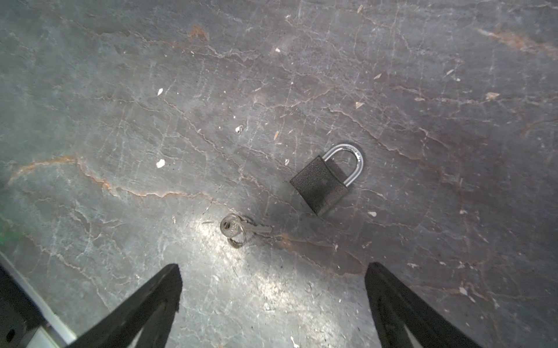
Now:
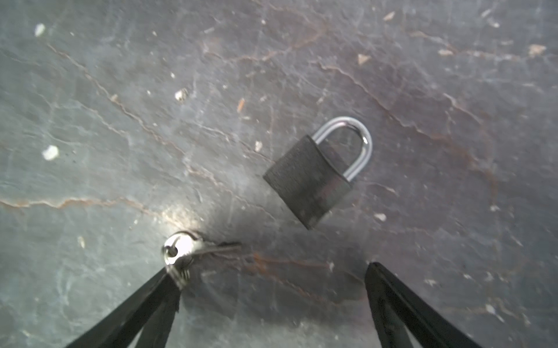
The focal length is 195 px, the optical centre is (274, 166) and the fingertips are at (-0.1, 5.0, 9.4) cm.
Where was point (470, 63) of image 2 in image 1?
[438, 106]
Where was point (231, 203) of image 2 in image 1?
[268, 199]
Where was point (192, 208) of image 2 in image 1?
[242, 201]
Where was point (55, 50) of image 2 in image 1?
[167, 103]
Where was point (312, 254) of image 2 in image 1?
[322, 237]
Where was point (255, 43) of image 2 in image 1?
[287, 96]
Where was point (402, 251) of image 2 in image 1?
[389, 240]
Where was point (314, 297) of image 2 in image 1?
[323, 269]
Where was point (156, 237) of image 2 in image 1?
[219, 219]
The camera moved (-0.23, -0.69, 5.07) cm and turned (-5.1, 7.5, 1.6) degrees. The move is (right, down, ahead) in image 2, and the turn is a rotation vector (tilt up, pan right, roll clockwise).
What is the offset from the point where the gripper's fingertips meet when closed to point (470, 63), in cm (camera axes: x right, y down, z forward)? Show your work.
In image 1: (438, 106)
Lens distortion: small
Without the rotation = (438, 106) rotated by (5.1, -7.5, -1.6) degrees = (401, 89)
Shift in x = 401 - 470 = -69 px
Pixels from centre = 401 - 274 = 127 px
Depth = (focal length * move right - pixels from centre * move ahead) / shift = (195 * (-0.23) - 127 * 5.07) / (-69) = (-44.85 - 643.89) / (-69) = -688.74 / (-69) = 10.0 cm
Right of the camera ~ 10.1 cm
Down from the camera ~ -5.0 cm
From the fingertips = (right, down, depth) - fingertips = (10.1, -5.0, 10.0) - (-0.1, 5.0, 9.4) = (10.2, -10.0, 0.6) cm
Is that point where the fingertips would close? no
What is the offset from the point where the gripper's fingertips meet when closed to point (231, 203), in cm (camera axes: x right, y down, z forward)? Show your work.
In image 1: (268, 199)
Lens distortion: small
Without the rotation = (268, 199) rotated by (5.1, -7.5, -1.6) degrees = (243, 182)
Shift in y = 182 - 203 = -21 px
Pixels from centre = 182 - 166 = 16 px
Depth = (focal length * move down - pixels from centre * move ahead) / shift = (195 * (-0.69) - 16 * 5.07) / (-21) = (-134.55 - 81.12) / (-21) = -215.67 / (-21) = 10.3 cm
Right of the camera ~ -2.3 cm
Down from the camera ~ 1.8 cm
From the fingertips = (right, down, depth) - fingertips = (-2.3, 1.8, 10.3) - (-0.1, 5.0, 9.4) = (-2.2, -3.2, 0.9) cm
Is that point where the fingertips would close? no
